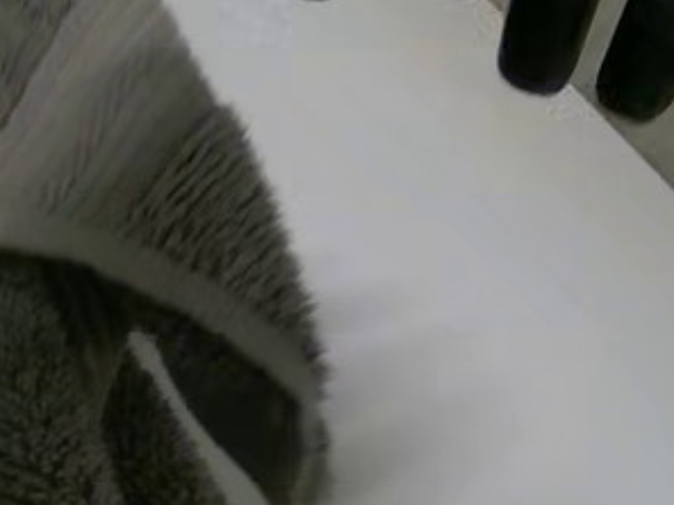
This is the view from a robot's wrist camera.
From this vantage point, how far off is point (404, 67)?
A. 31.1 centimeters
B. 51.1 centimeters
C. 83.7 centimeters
B
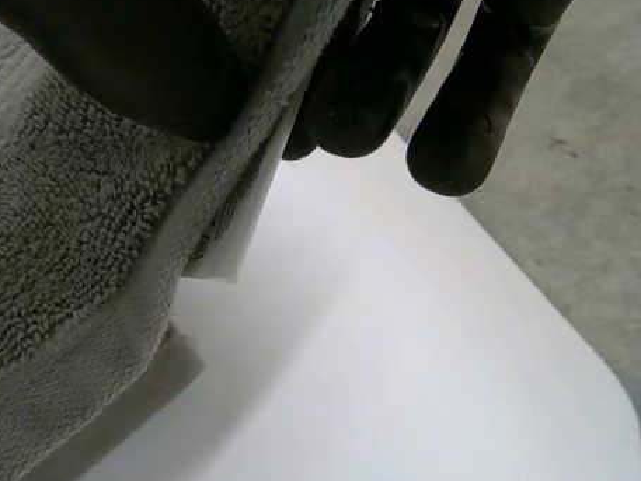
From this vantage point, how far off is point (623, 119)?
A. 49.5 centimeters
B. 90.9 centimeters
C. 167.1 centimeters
A
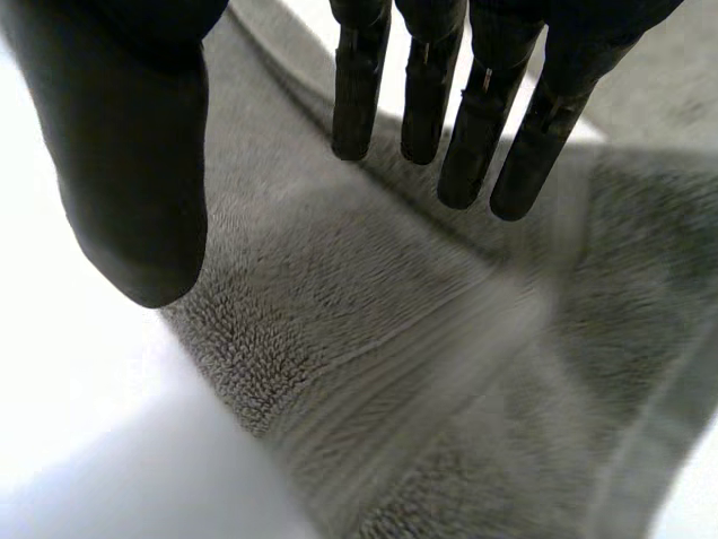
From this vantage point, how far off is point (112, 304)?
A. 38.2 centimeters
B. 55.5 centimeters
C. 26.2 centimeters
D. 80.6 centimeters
C
